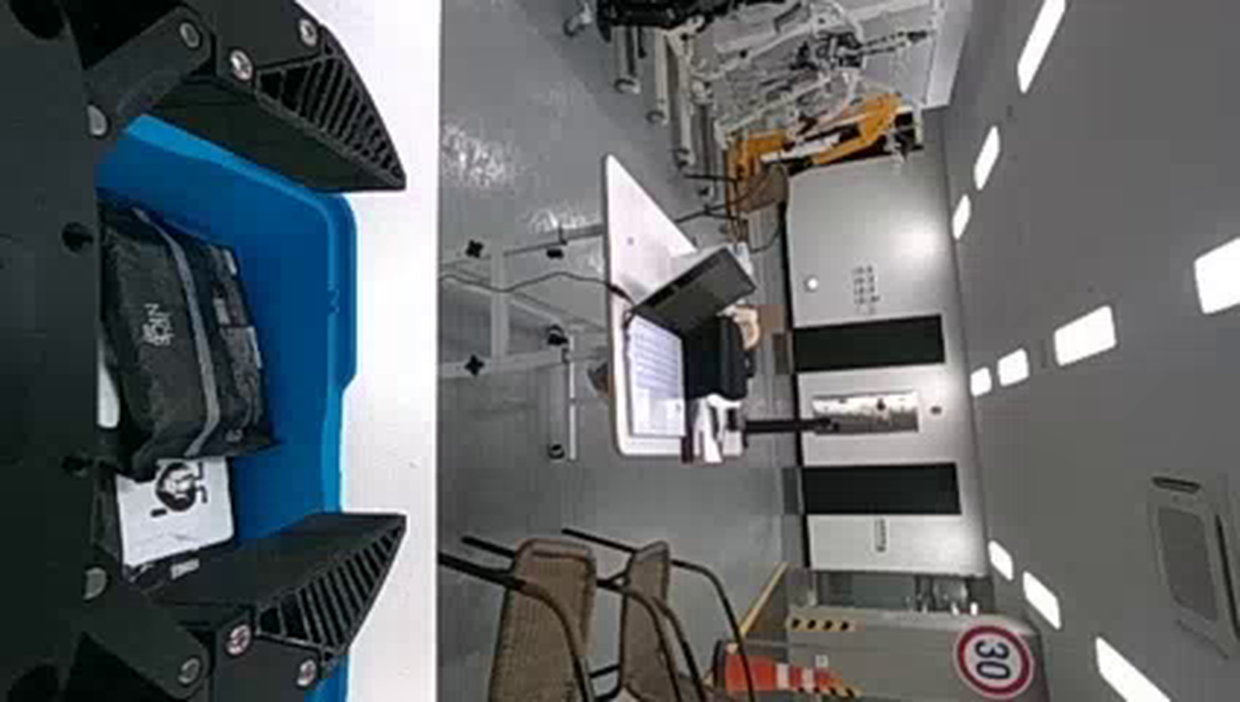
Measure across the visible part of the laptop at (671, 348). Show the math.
Physical span ≈ 38.6 cm
Opposite edges: (634, 427), (719, 247)
Span in pixels = sqrt((719 - 634)^2 + (427 - 247)^2) = 199 px
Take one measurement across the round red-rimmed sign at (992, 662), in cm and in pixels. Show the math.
Physical span ≈ 45.4 cm
Opposite edges: (957, 662), (1033, 662)
Span in pixels = 1033 - 957 = 76 px
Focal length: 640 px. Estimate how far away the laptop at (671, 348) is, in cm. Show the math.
Depth = focal length * physical span / span in pixels = 640 * 38.6 / 199 = 124.1 cm
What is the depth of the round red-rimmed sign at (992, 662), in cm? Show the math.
Depth = focal length * physical span / span in pixels = 640 * 45.4 / 76 = 382.3 cm
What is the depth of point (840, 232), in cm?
843.6
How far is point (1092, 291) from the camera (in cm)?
442.1
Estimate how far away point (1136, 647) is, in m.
4.11
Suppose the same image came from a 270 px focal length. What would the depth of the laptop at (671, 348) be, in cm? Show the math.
Depth = focal length * physical span / span in pixels = 270 * 38.6 / 199 = 52.4 cm
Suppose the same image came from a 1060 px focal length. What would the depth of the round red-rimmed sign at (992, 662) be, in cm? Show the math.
Depth = focal length * physical span / span in pixels = 1060 * 45.4 / 76 = 633.2 cm
